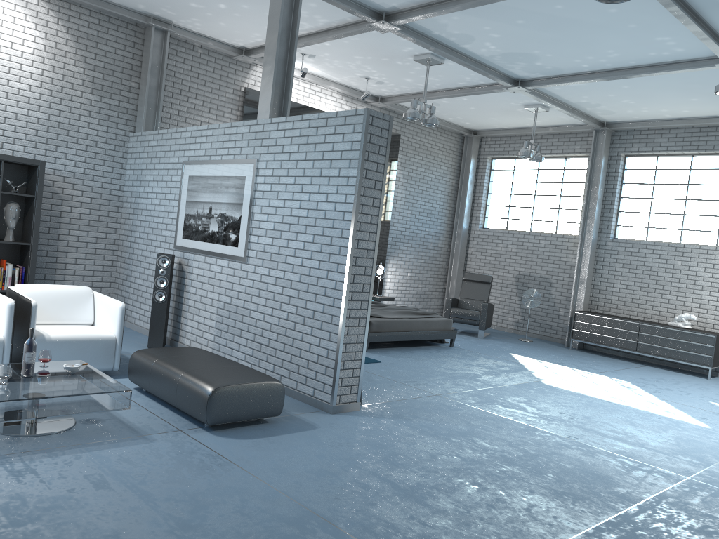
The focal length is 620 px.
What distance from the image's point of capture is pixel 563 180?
11866 millimetres

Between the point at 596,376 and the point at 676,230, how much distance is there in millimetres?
3545

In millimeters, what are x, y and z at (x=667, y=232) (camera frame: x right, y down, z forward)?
(5173, -619, 10462)

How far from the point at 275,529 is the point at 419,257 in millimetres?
9778

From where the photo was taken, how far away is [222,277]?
641cm

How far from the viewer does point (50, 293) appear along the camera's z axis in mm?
5612

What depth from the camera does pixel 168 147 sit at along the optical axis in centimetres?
742

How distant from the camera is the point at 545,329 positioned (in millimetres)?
11756

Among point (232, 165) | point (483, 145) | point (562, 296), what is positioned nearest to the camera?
point (232, 165)

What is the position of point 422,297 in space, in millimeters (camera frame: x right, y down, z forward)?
(1285, 582, 12734)

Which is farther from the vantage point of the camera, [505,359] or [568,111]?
[568,111]

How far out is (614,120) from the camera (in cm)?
1065

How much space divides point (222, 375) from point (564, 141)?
920cm

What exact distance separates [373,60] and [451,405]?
5.21 metres

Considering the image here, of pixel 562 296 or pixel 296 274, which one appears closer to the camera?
pixel 296 274

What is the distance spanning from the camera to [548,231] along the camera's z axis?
12.0 m

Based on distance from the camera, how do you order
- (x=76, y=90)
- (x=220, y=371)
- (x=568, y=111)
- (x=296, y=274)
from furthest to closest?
(x=568, y=111) > (x=76, y=90) > (x=296, y=274) > (x=220, y=371)

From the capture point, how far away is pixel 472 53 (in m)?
8.00

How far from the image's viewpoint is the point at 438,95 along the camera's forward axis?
395 inches

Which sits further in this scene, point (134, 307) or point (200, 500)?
point (134, 307)

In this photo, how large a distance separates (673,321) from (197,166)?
25.2ft

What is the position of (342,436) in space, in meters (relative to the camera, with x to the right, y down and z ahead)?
(-0.12, 1.22, 4.56)

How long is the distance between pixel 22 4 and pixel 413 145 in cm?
696
